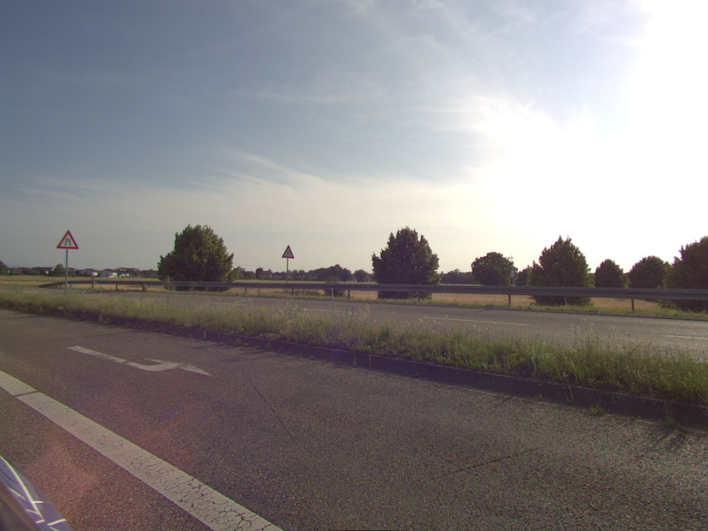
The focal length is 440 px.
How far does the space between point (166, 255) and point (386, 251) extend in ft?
63.1

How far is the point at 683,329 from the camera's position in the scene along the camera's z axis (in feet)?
31.6

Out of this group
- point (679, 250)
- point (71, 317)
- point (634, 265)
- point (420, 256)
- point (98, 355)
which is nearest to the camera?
point (98, 355)

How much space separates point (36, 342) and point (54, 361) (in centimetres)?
289

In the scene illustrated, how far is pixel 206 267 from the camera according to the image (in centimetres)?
3631

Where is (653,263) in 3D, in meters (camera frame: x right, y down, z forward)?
(51.71, -0.25, 74.26)

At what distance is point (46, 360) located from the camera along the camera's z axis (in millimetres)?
7841

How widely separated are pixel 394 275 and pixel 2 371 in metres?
24.9

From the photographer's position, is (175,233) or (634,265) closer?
(175,233)

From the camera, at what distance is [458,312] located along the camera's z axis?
14.3m

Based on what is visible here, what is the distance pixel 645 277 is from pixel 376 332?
82.4 metres

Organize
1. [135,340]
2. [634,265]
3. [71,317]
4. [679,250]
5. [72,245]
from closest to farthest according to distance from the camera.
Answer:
[135,340], [71,317], [72,245], [679,250], [634,265]

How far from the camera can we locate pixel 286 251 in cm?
2529

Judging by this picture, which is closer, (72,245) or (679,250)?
(72,245)

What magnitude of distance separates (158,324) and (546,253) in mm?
28162

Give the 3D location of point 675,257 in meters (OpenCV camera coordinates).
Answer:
(27.13, -0.68, 36.19)

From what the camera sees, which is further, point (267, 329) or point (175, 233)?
point (175, 233)

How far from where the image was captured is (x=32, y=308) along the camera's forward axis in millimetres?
17565

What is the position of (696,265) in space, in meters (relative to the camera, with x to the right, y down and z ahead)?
(27.87, 0.01, 34.86)

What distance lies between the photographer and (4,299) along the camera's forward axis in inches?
809

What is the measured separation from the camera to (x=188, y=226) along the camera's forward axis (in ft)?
121

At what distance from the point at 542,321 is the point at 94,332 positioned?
11601 millimetres

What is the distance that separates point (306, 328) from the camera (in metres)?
8.39
